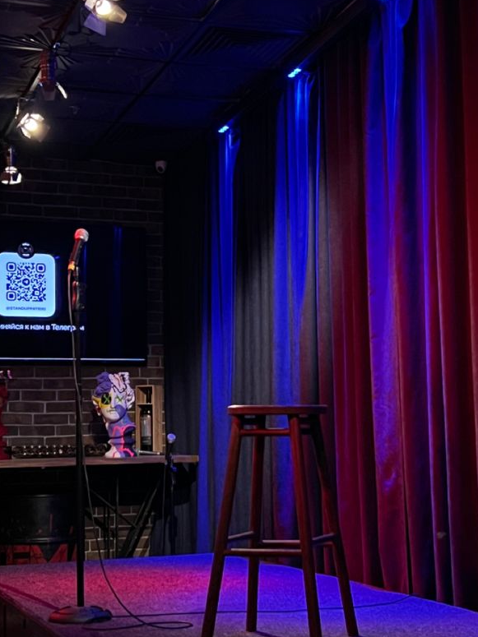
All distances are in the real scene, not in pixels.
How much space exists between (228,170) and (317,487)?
2021 mm

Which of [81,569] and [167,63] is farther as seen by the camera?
[167,63]

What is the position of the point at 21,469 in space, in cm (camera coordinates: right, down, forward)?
(-127, 88, 577)

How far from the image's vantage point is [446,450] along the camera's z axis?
11.5 ft

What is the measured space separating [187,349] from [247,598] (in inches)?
114

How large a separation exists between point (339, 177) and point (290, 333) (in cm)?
84

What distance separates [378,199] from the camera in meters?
4.07

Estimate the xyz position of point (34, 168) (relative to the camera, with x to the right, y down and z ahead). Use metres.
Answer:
(-1.28, -0.94, 6.20)

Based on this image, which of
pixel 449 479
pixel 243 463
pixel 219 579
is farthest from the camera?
pixel 243 463

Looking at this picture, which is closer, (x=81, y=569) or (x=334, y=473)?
(x=81, y=569)

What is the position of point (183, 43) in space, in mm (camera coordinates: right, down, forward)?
(-256, -1258, 4533)

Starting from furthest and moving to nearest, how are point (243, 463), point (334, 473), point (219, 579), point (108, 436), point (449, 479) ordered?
1. point (108, 436)
2. point (243, 463)
3. point (334, 473)
4. point (449, 479)
5. point (219, 579)

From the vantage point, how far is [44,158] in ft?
20.4

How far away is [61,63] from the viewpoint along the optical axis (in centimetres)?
468

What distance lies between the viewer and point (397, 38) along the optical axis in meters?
3.95

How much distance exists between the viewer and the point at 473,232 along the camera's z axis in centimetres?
342

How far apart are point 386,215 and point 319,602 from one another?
157 centimetres

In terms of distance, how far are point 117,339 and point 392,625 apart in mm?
3471

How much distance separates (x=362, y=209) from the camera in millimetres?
4211

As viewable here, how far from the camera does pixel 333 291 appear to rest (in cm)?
437

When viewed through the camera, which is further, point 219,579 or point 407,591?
point 407,591

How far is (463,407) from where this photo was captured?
349cm

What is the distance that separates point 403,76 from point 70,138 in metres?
2.56
